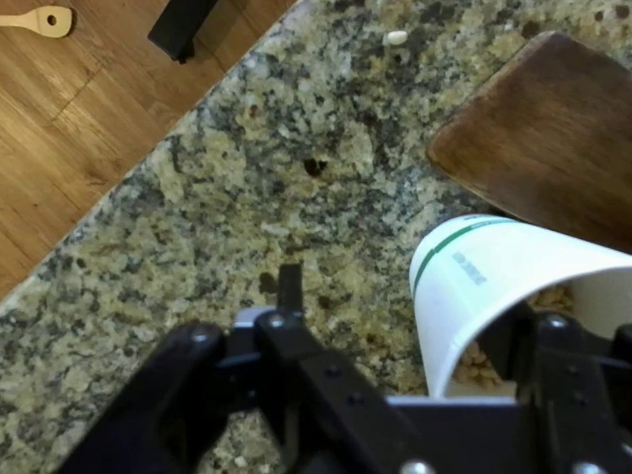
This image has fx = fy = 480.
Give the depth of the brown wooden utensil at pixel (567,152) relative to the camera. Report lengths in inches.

8.4

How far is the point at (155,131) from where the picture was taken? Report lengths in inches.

42.0

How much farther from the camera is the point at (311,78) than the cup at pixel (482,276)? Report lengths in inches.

2.1

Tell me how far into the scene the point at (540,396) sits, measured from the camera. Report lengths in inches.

3.6

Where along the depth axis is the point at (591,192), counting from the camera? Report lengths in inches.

8.6

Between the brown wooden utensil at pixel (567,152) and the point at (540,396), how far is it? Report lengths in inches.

6.0

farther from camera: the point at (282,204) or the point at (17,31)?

point at (17,31)

